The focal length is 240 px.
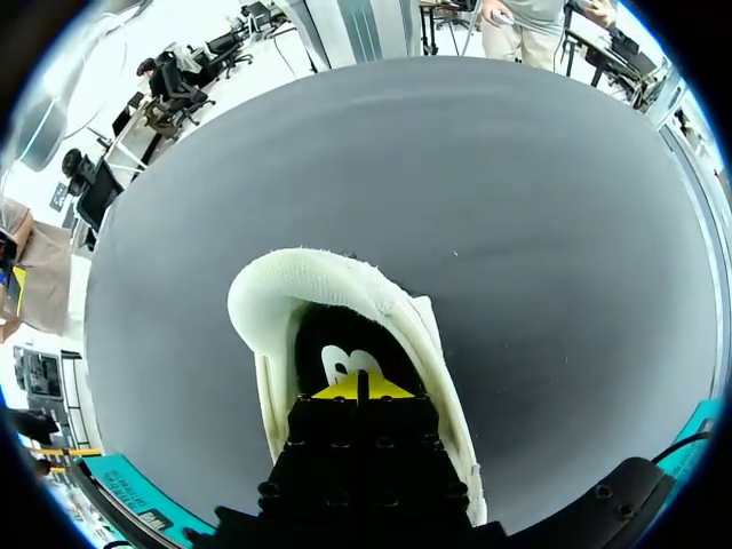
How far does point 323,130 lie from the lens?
0.750ft

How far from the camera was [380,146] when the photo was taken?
207 millimetres

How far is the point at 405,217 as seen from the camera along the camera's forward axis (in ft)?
0.600

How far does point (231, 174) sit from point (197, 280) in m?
0.135

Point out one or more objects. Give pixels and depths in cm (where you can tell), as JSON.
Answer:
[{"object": "dark insole", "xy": [315, 344]}, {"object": "padded collar", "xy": [287, 276], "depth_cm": 6.4}]

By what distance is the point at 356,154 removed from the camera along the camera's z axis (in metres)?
0.210

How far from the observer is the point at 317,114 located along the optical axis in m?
0.240

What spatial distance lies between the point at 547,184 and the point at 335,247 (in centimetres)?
20.6

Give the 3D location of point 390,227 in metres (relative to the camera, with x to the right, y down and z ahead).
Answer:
(0.020, -0.041, 0.184)

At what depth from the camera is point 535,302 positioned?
0.480 ft

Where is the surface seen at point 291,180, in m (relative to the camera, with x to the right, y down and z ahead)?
(-0.073, -0.099, 0.218)

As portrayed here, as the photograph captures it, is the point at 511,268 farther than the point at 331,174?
No

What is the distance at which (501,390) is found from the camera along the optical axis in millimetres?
136

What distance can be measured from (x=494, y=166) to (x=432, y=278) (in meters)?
0.125

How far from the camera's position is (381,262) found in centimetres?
17.8

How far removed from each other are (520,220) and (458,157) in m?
0.080

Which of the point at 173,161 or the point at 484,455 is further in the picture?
the point at 173,161

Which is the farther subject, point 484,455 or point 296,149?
point 296,149
